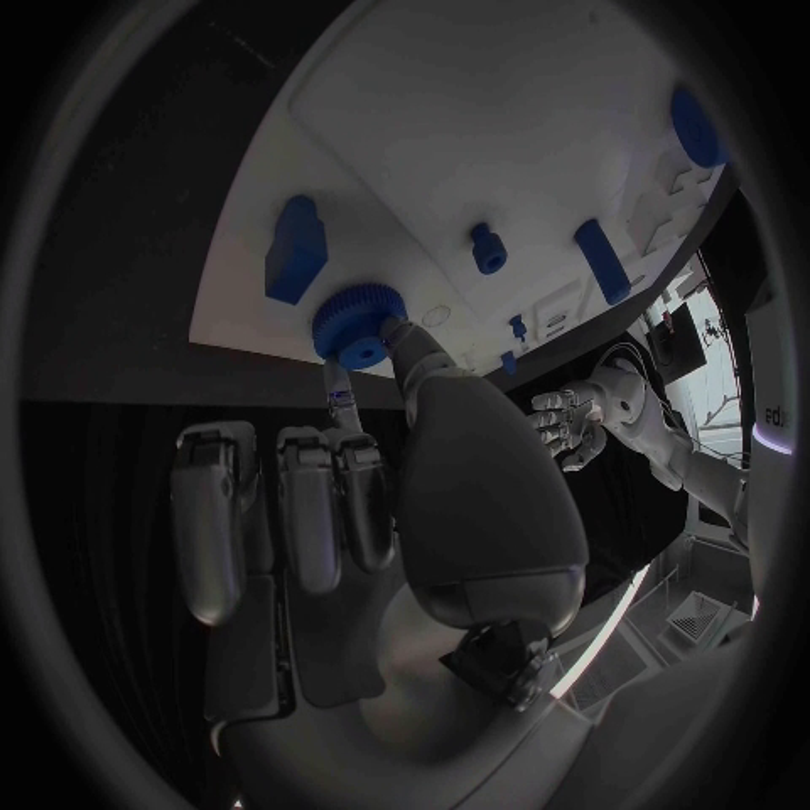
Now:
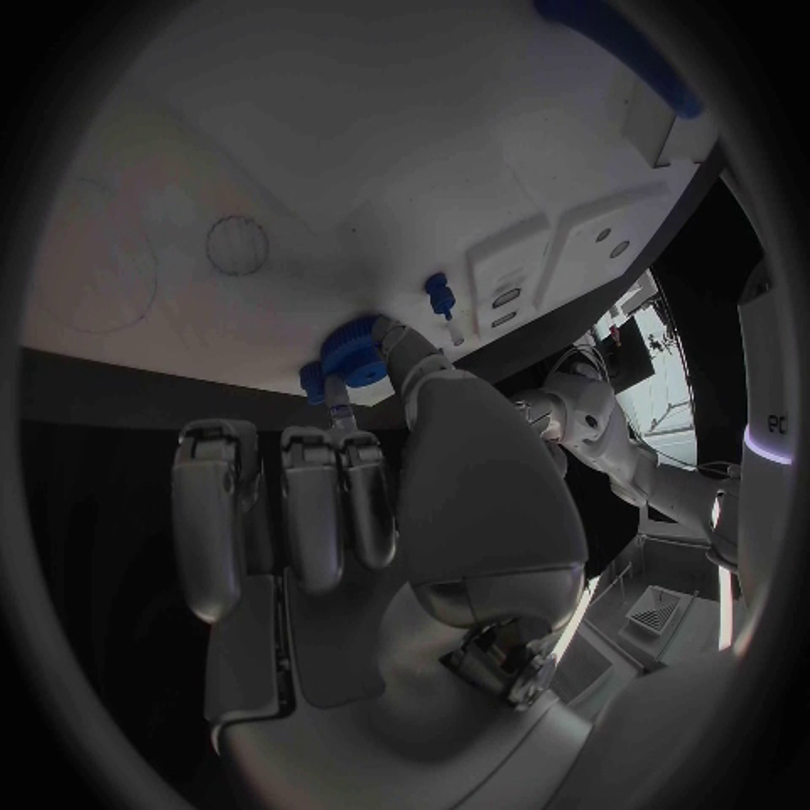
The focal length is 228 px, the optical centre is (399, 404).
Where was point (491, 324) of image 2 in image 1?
[546, 335]
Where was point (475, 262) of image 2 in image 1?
[538, 309]
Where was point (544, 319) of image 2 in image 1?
[587, 324]
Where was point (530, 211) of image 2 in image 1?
[570, 281]
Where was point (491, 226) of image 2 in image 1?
[548, 292]
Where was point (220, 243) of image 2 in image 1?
[430, 315]
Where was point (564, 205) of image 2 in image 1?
[591, 272]
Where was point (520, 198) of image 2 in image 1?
[564, 278]
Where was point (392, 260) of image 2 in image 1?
[497, 314]
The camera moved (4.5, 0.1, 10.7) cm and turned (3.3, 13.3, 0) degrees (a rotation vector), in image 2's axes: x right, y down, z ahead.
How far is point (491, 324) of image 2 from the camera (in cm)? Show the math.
In image 1: (546, 335)
Lens distortion: too large to triangulate
Depth by eye ≈ 19.3 cm
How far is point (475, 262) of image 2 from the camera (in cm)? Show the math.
In image 1: (538, 309)
Lens distortion: too large to triangulate
Depth by eye ≈ 11.2 cm
